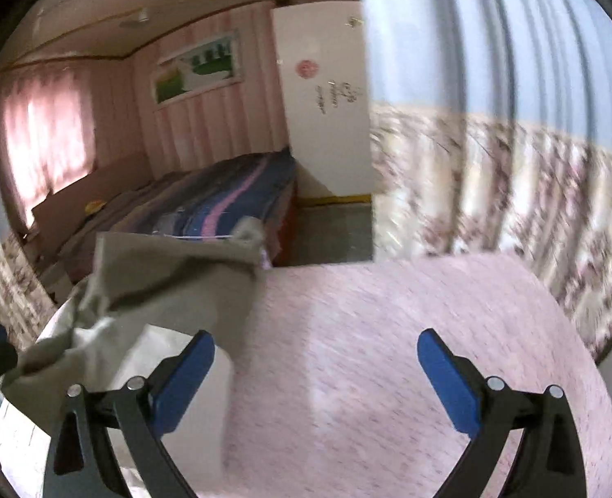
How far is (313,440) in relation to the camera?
185 mm

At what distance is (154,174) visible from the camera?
310.9 cm

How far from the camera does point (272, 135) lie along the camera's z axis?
281.0cm

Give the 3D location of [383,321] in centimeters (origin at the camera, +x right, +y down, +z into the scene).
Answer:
(9.8, 9.2, 29.9)

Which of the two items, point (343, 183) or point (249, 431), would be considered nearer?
point (249, 431)

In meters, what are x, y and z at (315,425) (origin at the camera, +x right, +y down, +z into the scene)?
(0.008, 0.168, 0.198)

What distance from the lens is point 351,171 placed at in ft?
7.877

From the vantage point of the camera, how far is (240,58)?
2.294 m

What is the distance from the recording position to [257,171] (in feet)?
6.675

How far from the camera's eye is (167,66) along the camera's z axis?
2.293 metres

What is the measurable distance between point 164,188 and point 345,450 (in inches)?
104.20

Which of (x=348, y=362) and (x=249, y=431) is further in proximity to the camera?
(x=348, y=362)

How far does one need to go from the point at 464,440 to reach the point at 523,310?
21.7 centimetres

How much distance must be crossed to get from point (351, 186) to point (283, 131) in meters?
1.105

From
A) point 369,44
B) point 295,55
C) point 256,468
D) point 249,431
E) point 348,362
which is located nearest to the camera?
point 256,468

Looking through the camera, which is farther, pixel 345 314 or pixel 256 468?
pixel 345 314

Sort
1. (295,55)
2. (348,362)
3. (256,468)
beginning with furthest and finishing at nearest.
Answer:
(295,55) > (348,362) > (256,468)

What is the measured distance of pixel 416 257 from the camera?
40.5cm

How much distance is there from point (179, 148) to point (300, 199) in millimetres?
1902

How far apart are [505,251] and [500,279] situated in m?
0.102

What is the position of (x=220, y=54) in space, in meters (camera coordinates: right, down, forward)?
(-1.065, -2.364, 2.255)

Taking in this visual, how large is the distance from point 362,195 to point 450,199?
7.312 feet

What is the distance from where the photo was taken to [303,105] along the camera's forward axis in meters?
2.110
